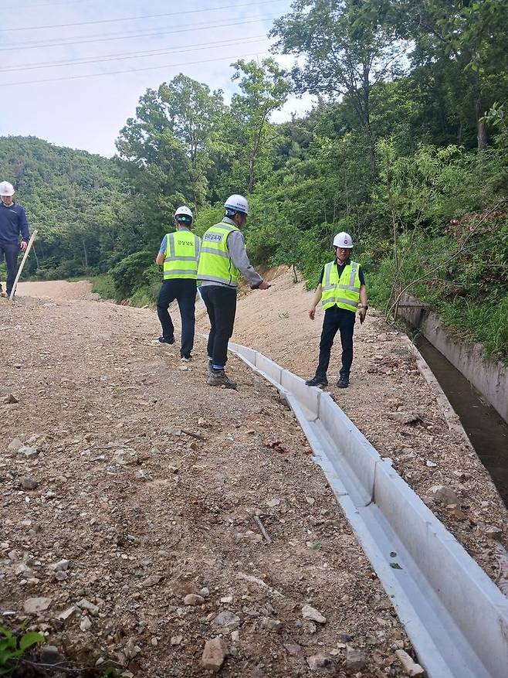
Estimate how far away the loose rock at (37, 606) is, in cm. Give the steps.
Edges: (23, 605), (50, 605)
Physical span ≈ 10.6 cm
Span in pixels = 50 - 23 = 27 px
Focal length ≈ 470 px
Depth = focal length × physical span / span in pixels = 470 × 10.6 / 27 = 184.5 cm
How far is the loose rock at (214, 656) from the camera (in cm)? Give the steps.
Edges: (217, 637), (216, 672)
Physical span ≈ 13.3 cm
Span in pixels = √((217 - 216)² + (672 - 637)²) = 35 px
Depth = focal length × physical span / span in pixels = 470 × 13.3 / 35 = 178.6 cm
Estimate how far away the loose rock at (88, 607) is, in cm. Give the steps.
Edges: (78, 601), (98, 613)
Physical span ≈ 9.3 cm
Span in pixels = √((98 - 78)² + (613 - 601)²) = 23 px
Depth = focal length × physical span / span in pixels = 470 × 9.3 / 23 = 190.0 cm
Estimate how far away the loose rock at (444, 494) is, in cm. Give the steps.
Edges: (430, 489), (459, 502)
Physical span ≈ 21.7 cm
Span in pixels = √((459 - 430)² + (502 - 489)²) = 32 px
Depth = focal length × physical span / span in pixels = 470 × 21.7 / 32 = 318.7 cm
